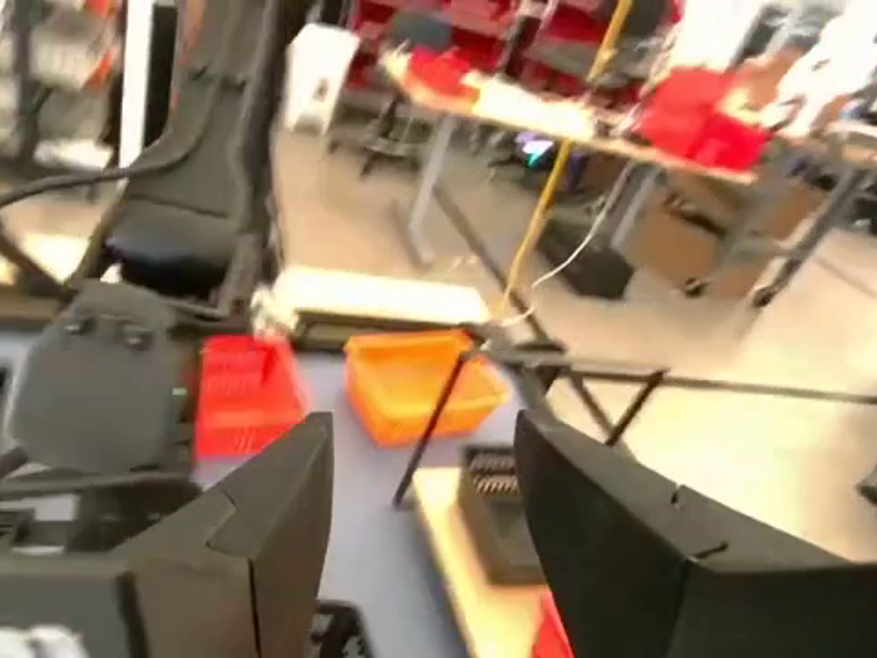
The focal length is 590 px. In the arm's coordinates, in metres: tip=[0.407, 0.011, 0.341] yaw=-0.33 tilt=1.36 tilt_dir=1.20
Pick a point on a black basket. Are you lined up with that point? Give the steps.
Black basket: pixel (486, 490)
Where the gripper would land if lowered vertically: below the picture
Error right in the picture ~ 0.143 m
Error up in the picture ~ 0.246 m
Picture right, in the arm's axes = (cos(yaw), sin(yaw)) = (cos(-0.33), sin(-0.33)) = (0.946, -0.324)
Picture up, in the arm's axes = (-sin(yaw), cos(yaw)) = (0.324, 0.946)
Move = error right * picture right + error up * picture up = 0.143 * (0.946, -0.324) + 0.246 * (0.324, 0.946) = (0.215, 0.186) m
New position = tip + move = (0.407, 0.011) + (0.215, 0.186) = (0.622, 0.197) m
Length of the move = sqrt(0.215**2 + 0.186**2) = 0.284 m
Lined up (within 0.02 m)? 0.284 >= 0.02, so no
